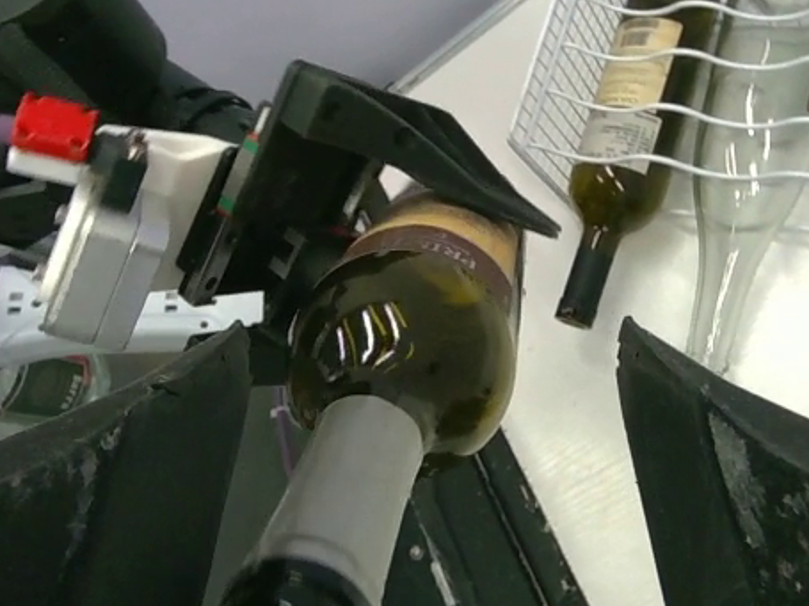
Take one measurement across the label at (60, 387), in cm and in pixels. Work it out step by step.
True size ≈ 7.9 cm
Endpoints: (13, 387), (88, 387)
Apparent size = 88 − 13 = 75 px
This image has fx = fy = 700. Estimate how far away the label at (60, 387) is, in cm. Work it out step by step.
Depth = focal length × true size ÷ apparent size = 700 × 7.9 ÷ 75 = 73.7 cm
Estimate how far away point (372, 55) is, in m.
0.760
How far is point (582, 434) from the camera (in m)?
0.541
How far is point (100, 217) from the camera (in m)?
0.200
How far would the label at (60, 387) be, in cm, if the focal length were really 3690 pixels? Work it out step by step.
Depth = focal length × true size ÷ apparent size = 3690 × 7.9 ÷ 75 = 388.7 cm
